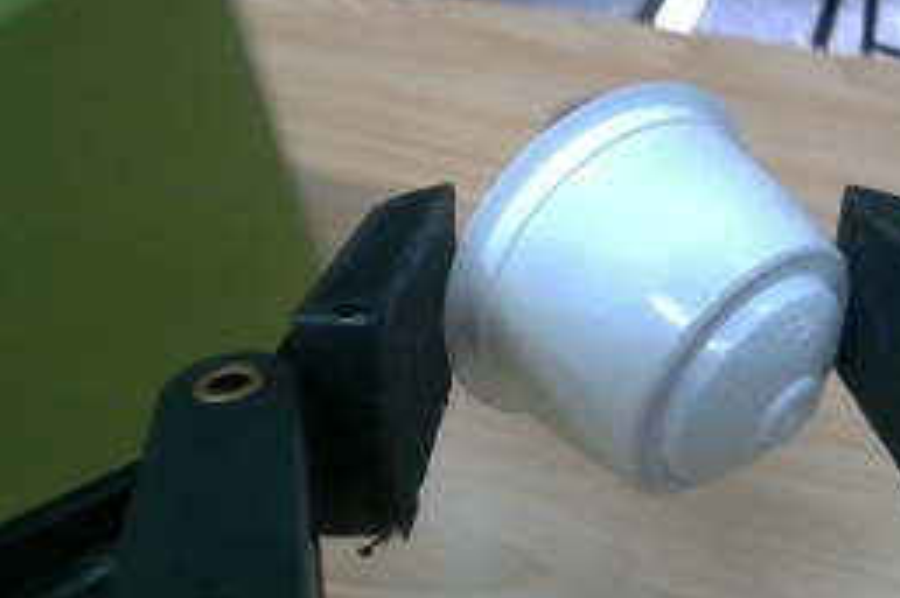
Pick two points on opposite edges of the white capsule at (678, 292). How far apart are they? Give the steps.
Physical span ≈ 4.6 cm
Edge pixels: (492, 192), (828, 374)
Span in pixels = √((828 - 492)² + (374 - 192)²) = 382 px
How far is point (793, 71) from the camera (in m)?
0.328
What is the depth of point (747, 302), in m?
0.083
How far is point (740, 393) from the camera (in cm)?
8.5
